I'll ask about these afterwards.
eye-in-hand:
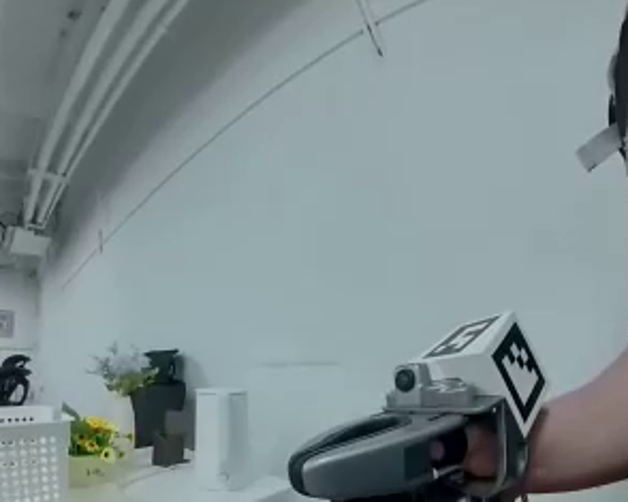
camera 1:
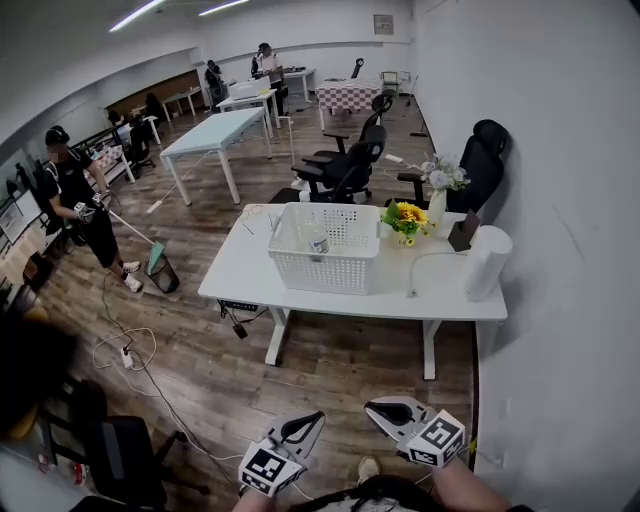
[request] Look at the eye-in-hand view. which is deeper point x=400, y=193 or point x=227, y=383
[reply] Point x=227, y=383.
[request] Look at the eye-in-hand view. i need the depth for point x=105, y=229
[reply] 2.46 m.
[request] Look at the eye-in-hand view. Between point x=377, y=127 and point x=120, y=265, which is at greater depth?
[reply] Point x=120, y=265.
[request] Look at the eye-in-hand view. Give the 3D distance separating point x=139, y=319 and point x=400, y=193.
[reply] 1.62 m.
